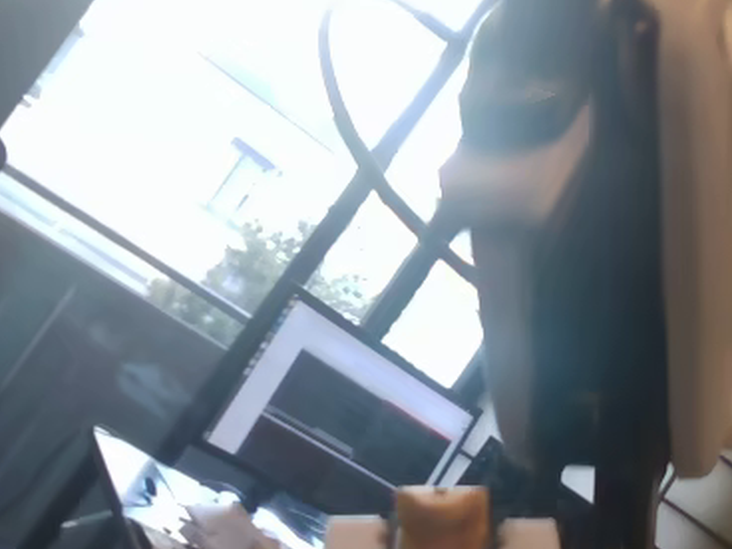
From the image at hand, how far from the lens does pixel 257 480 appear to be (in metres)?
2.173

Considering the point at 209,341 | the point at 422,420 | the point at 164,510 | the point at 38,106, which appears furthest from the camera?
the point at 209,341

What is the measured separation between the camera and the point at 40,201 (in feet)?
9.743

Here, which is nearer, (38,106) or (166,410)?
(38,106)

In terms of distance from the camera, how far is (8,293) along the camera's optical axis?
9.817ft

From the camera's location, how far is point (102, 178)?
117.18 inches

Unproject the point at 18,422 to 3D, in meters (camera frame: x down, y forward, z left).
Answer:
(0.362, 3.059, 0.842)

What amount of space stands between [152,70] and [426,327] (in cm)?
91.8

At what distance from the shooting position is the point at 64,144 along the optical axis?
2937mm

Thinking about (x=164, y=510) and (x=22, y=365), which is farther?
(x=22, y=365)

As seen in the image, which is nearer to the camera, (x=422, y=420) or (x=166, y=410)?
(x=422, y=420)

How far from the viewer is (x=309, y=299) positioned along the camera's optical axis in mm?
2111

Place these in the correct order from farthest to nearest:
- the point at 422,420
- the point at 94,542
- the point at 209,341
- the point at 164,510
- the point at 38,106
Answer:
1. the point at 209,341
2. the point at 38,106
3. the point at 422,420
4. the point at 94,542
5. the point at 164,510

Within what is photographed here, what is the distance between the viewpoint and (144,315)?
3.064m

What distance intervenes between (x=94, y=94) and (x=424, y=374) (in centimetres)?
119.6

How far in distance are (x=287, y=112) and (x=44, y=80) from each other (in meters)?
0.564

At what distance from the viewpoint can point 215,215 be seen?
3055 millimetres

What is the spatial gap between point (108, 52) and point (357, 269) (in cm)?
79.3

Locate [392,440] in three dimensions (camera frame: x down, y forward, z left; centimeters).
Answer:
(30.3, 221.9, -4.9)

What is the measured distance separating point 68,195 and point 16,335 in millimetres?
361

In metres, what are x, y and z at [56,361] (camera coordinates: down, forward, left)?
(0.211, 3.047, 0.751)

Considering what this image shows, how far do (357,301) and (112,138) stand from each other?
0.717 metres

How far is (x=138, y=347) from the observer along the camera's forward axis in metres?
3.075
